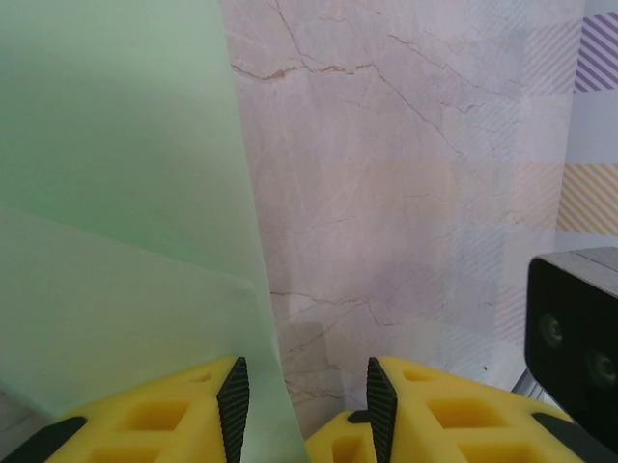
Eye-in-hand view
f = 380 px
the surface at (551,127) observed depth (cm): 36
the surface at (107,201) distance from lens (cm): 7
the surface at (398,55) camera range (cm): 14
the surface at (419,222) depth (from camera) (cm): 17
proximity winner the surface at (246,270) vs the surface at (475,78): surface at (246,270)
